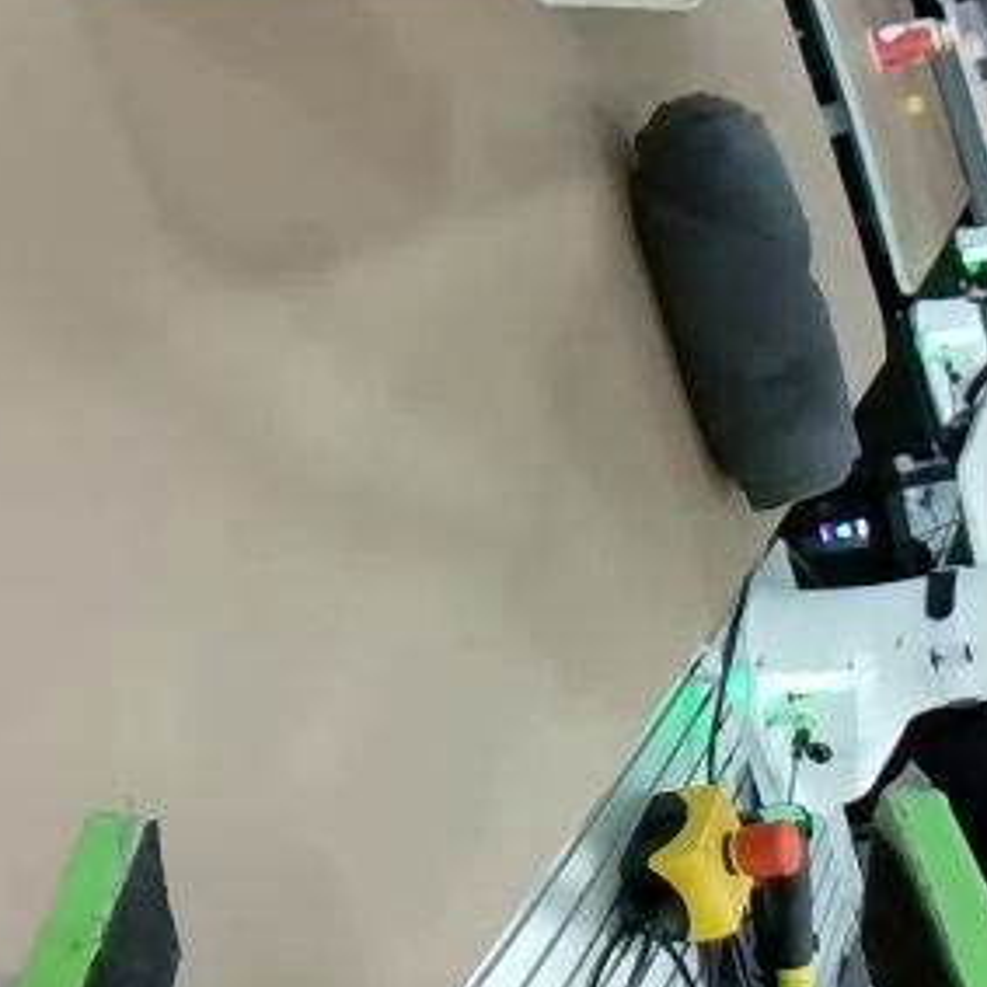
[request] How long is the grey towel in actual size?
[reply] Approximately 21.2 cm.
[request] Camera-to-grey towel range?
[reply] Approximately 60.8 cm.
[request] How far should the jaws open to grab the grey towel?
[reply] Approximately 8.0 cm.
